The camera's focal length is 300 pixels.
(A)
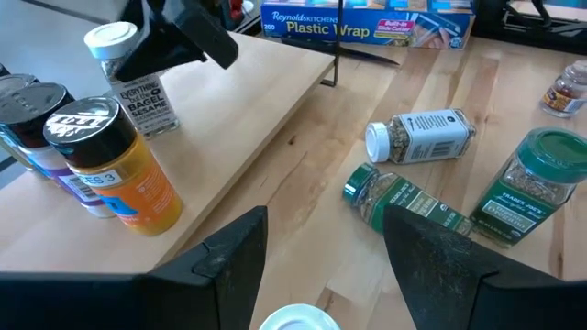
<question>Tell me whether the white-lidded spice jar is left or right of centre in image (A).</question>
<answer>right</answer>
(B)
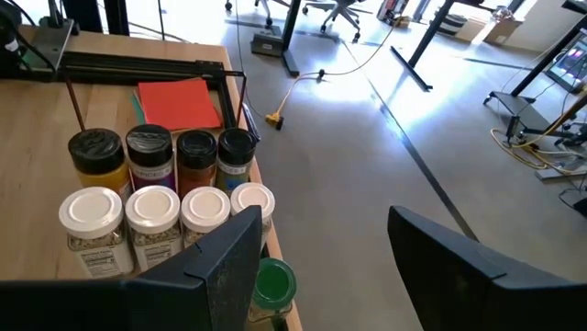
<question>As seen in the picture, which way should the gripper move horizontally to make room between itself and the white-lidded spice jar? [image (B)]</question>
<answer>right</answer>
